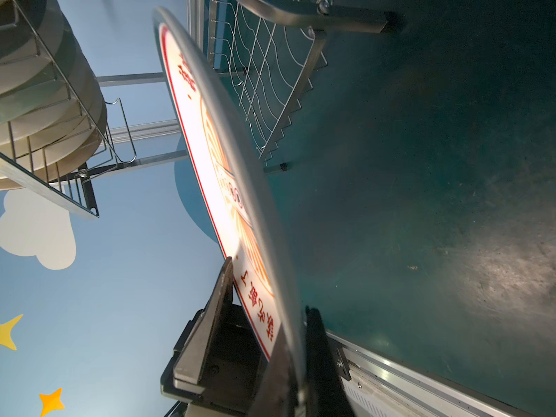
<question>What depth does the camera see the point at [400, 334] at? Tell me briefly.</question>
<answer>The distance from the camera to the point at [400, 334] is 0.316 m.</answer>
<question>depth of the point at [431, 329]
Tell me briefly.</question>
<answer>The point at [431, 329] is at a depth of 0.267 m.</answer>
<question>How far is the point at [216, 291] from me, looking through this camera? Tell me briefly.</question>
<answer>From the lens, the point at [216, 291] is about 0.200 m away.</answer>
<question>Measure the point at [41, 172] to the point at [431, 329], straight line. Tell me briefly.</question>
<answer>Taking depth into account, the point at [41, 172] and the point at [431, 329] are 0.447 m apart.</answer>
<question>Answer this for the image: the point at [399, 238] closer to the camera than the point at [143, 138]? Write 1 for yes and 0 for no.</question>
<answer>1</answer>
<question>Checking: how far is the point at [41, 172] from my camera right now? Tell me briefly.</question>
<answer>The estimated depth of the point at [41, 172] from the camera is 0.248 m.</answer>
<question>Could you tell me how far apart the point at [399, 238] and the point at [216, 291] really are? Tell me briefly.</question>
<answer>The Euclidean distance from the point at [399, 238] to the point at [216, 291] measures 0.209 m.</answer>
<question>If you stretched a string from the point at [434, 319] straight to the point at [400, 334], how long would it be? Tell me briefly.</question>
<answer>Measured in 3D, the distance from the point at [434, 319] to the point at [400, 334] is 0.071 m.</answer>
